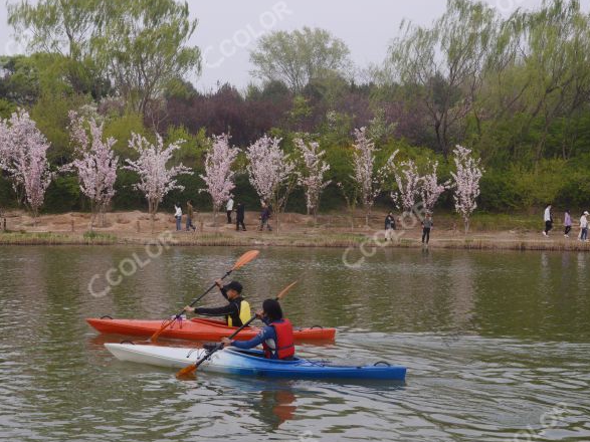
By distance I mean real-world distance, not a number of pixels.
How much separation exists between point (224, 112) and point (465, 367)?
168 ft

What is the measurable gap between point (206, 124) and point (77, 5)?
1299cm

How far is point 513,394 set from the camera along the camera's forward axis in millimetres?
13583

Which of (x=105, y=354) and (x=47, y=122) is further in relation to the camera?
(x=47, y=122)

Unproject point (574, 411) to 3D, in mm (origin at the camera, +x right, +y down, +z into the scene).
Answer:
(4416, 3010, 12737)

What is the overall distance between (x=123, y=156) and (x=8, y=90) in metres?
26.6

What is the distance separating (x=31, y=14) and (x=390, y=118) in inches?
1095

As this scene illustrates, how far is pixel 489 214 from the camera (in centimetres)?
5277

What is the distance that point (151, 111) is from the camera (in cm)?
6202

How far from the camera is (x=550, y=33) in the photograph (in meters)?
53.0

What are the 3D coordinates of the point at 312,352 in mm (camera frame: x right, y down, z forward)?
(359, 2759, 16917)

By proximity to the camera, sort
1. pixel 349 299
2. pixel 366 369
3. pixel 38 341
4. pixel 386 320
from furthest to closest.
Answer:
pixel 349 299 → pixel 386 320 → pixel 38 341 → pixel 366 369

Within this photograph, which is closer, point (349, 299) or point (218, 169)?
point (349, 299)

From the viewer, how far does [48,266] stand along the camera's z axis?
3088cm

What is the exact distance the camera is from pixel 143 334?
1803 centimetres

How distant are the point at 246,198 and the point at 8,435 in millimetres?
43273

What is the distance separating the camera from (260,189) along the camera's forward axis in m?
50.3

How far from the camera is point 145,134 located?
55.8 m

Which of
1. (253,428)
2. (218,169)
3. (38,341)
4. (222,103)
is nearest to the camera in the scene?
(253,428)

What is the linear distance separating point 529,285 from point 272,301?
621 inches

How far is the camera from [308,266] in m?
32.8

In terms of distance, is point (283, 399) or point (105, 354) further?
point (105, 354)

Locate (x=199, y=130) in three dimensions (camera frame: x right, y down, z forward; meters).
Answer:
(-7.43, -7.08, 62.69)
